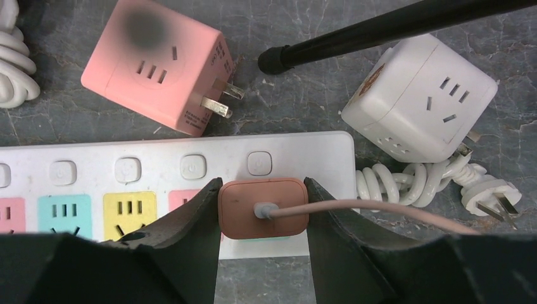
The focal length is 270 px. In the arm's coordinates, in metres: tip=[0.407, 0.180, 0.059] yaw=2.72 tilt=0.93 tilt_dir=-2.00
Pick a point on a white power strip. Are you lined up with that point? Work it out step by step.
White power strip: at (304, 152)
Going straight down, the gripper lands at: (265, 184)
Gap right in the image ≈ 0.025 m
Gap up in the image ≈ 0.019 m
Image right, in the arm's axes = (cos(yaw), sin(yaw)) = (cos(2.72), sin(2.72)) = (-0.912, 0.409)
Image up, in the arm's axes = (-sin(yaw), cos(yaw)) = (-0.409, -0.912)
Move = gap right × image right + gap up × image up = 0.025 × (-0.912, 0.409) + 0.019 × (-0.409, -0.912) = (-0.031, -0.007) m
Goal = tip + move = (0.407, 0.180) + (-0.031, -0.007) = (0.376, 0.173) m
Length of the move = √((-0.031)² + (-0.007)²) = 0.032 m
Lined up (within 0.02 m)? 0.032 ≥ 0.02, so no
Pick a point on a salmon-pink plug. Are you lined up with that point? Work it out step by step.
Salmon-pink plug: at (263, 215)
Going straight down, the gripper lands at: (265, 184)
Gap right in the image ≈ -0.001 m
Gap up in the image ≈ -0.010 m
Image right, in the arm's axes = (cos(yaw), sin(yaw)) = (cos(2.72), sin(2.72)) = (-0.912, 0.409)
Image up, in the arm's axes = (-sin(yaw), cos(yaw)) = (-0.409, -0.912)
Move = gap right × image right + gap up × image up = -0.001 × (-0.912, 0.409) + (-0.010) × (-0.409, -0.912) = (0.005, 0.009) m
Goal = tip + move = (0.407, 0.180) + (0.005, 0.009) = (0.412, 0.189) m
Length of the move = √(0.005² + 0.009²) = 0.010 m
Lined up (within 0.02 m)? 0.010 < 0.02, so yes
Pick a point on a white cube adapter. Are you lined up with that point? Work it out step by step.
White cube adapter: at (421, 94)
Going straight down, the gripper lands at: (265, 184)
Gap right in the image ≈ 0.084 m
Gap up in the image ≈ 0.049 m
Image right, in the arm's axes = (cos(yaw), sin(yaw)) = (cos(2.72), sin(2.72)) = (-0.912, 0.409)
Image up, in the arm's axes = (-sin(yaw), cos(yaw)) = (-0.409, -0.912)
Move = gap right × image right + gap up × image up = 0.084 × (-0.912, 0.409) + 0.049 × (-0.409, -0.912) = (-0.097, -0.010) m
Goal = tip + move = (0.407, 0.180) + (-0.097, -0.010) = (0.310, 0.170) m
Length of the move = √((-0.097)² + (-0.010)²) = 0.098 m
Lined up (within 0.02 m)? 0.098 ≥ 0.02, so no
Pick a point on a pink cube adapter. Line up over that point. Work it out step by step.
Pink cube adapter: at (158, 69)
Going straight down, the gripper lands at: (265, 184)
Gap right in the image ≈ -0.056 m
Gap up in the image ≈ 0.061 m
Image right, in the arm's axes = (cos(yaw), sin(yaw)) = (cos(2.72), sin(2.72)) = (-0.912, 0.409)
Image up, in the arm's axes = (-sin(yaw), cos(yaw)) = (-0.409, -0.912)
Move = gap right × image right + gap up × image up = -0.056 × (-0.912, 0.409) + 0.061 × (-0.409, -0.912) = (0.026, -0.079) m
Goal = tip + move = (0.407, 0.180) + (0.026, -0.079) = (0.433, 0.101) m
Length of the move = √(0.026² + (-0.079)²) = 0.083 m
Lined up before the move (within 0.02 m)? 0.083 ≥ 0.02, so no
